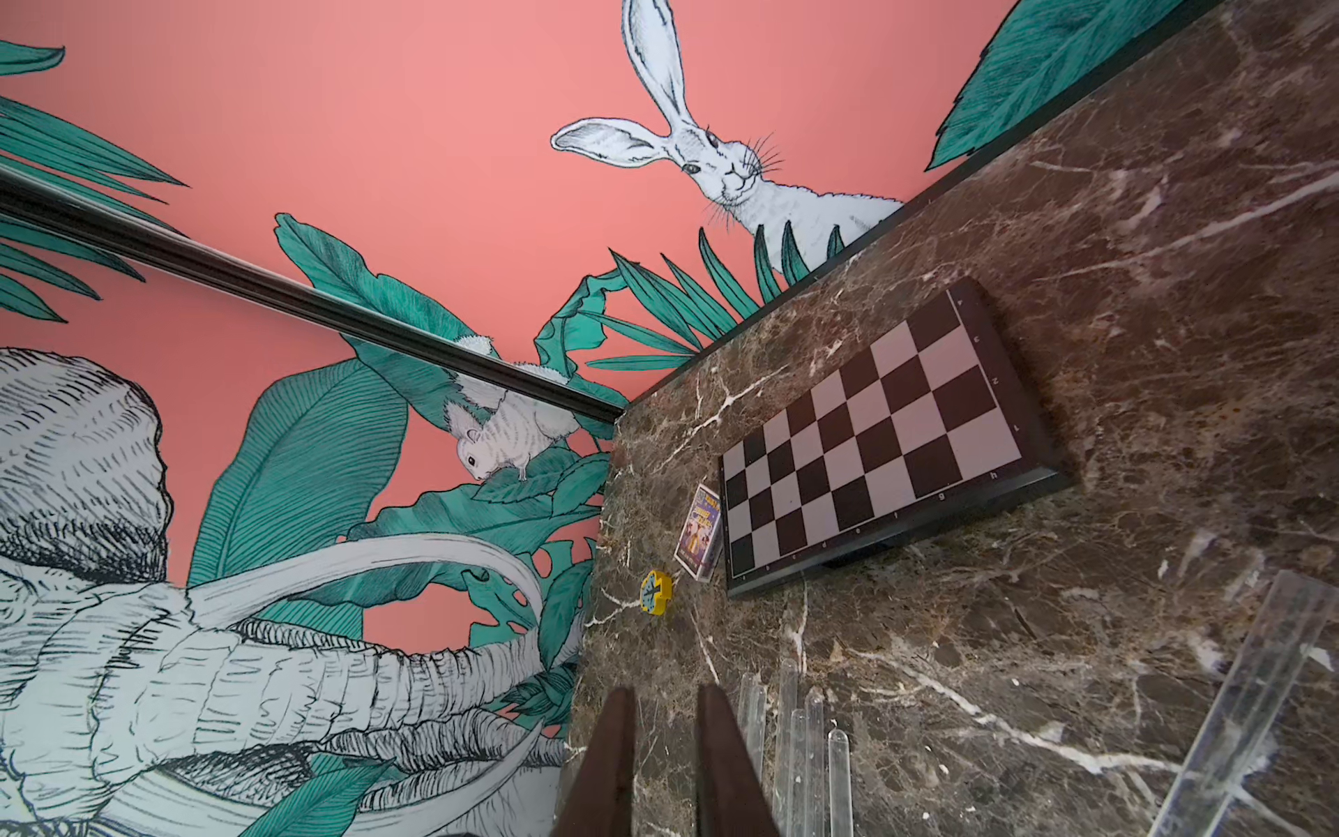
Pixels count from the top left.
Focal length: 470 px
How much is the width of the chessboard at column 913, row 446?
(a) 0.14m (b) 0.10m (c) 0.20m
a

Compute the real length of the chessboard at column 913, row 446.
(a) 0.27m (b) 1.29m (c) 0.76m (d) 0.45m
a

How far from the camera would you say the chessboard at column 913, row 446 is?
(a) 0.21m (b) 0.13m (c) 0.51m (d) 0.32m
d

